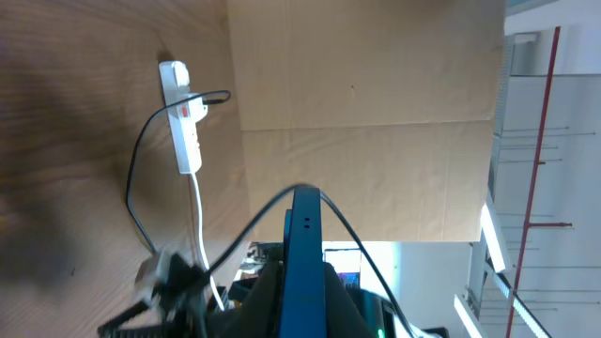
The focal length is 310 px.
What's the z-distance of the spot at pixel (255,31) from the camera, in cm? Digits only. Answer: 89.4
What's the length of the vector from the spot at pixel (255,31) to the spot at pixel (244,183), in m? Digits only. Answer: 0.466
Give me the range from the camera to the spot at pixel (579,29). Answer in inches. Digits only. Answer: 91.7
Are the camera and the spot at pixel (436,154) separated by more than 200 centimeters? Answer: no
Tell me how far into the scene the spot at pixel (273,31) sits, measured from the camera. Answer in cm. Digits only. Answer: 88.7
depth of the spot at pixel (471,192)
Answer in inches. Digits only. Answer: 37.6
